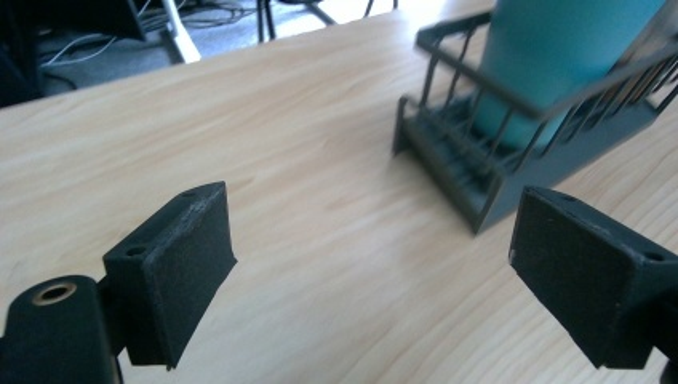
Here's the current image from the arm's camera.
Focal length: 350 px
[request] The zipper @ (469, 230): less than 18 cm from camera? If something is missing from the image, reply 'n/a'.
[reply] n/a
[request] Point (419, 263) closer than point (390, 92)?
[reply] Yes.
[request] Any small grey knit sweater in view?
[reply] No.
